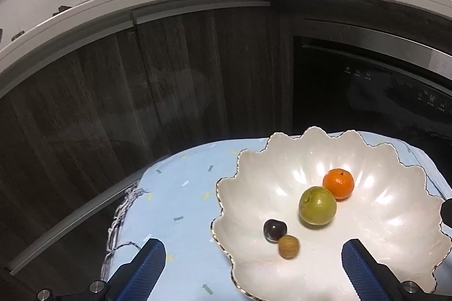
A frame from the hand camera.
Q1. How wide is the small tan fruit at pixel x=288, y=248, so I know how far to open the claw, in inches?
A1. ~1.0 in

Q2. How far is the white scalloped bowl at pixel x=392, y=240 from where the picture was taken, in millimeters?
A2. ~239 mm

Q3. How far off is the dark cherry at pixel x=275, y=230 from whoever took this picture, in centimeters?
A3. ~25.2 cm

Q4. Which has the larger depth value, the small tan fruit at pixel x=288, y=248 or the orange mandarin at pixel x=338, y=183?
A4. the orange mandarin

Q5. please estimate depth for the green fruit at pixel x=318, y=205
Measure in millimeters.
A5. ~250 mm

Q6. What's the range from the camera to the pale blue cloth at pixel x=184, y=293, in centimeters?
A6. ~22.2 cm

